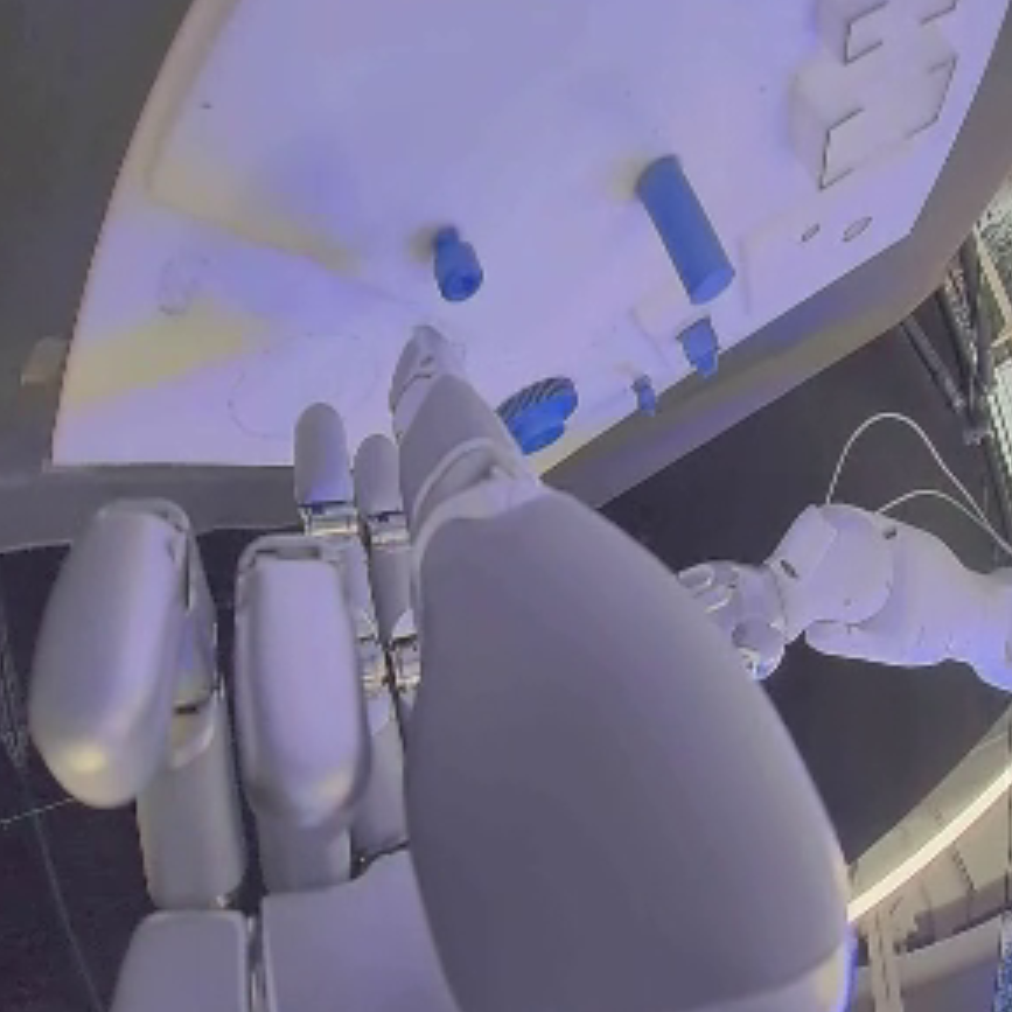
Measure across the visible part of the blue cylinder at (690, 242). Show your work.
True span ≈ 4.3 cm
Opposite edges: (651, 163), (717, 295)
Span in the image = sqrt((717 - 651)^2 + (295 - 163)^2) = 148 px
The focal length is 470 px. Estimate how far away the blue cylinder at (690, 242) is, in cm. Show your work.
Depth = focal length * true span / span in the image = 470 * 4.3 / 148 = 13.7 cm
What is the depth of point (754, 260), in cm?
22.8
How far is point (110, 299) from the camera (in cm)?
10.0
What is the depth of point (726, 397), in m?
0.532
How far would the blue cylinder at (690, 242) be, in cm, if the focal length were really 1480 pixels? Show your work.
Depth = focal length * true span / span in the image = 1480 * 4.3 / 148 = 43.0 cm
